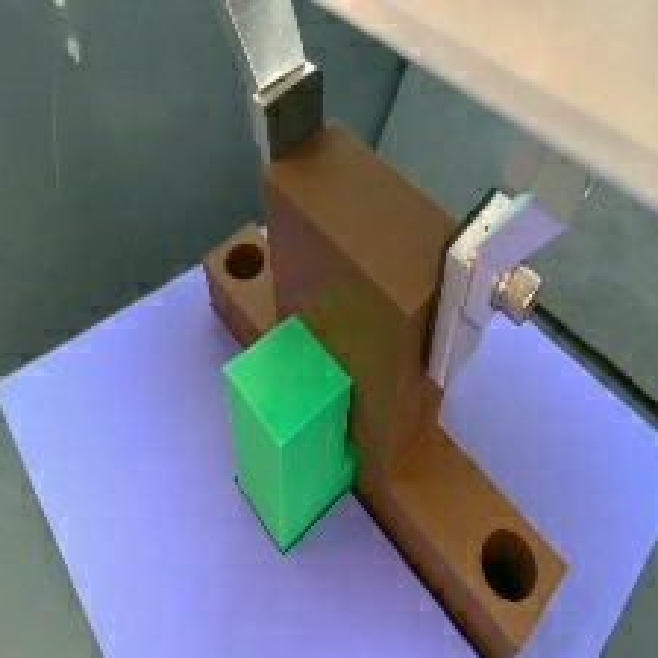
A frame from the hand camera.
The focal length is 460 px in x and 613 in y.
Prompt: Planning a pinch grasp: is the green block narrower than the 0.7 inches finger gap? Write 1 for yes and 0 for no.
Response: 0

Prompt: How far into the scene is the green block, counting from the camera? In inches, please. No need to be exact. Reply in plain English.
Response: The camera is separated from the green block by 6 inches.

